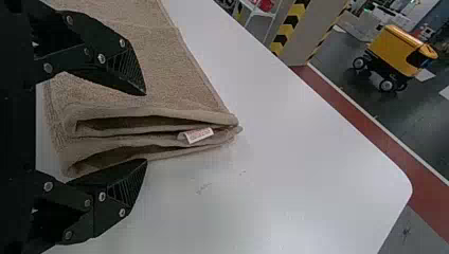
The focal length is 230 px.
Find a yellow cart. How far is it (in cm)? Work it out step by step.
Pixel: (398, 55)
Endpoints: (373, 40), (413, 77)
Apparent span = sqrt((413 - 373)**2 + (77 - 40)**2) = 54 px
Actual span ~ 76.1 cm
Distance = focal length * actual span / apparent span = 230 * 76.1 / 54 = 324.1 cm
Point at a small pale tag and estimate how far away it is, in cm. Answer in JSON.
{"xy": [197, 134], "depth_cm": 22.2}
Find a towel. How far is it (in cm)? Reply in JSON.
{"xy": [112, 127], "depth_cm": 19.1}
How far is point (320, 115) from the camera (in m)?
0.39
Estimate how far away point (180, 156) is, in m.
0.22
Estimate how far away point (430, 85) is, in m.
4.96
